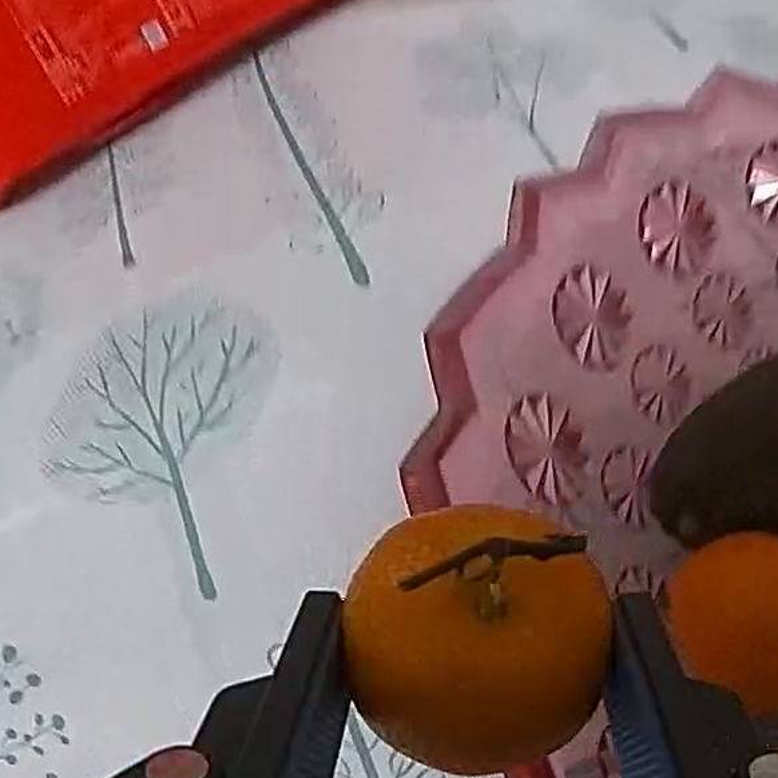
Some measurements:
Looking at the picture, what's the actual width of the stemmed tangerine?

~35 mm.

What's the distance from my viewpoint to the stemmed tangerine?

~100 mm.

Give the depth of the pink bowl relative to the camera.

~225 mm.

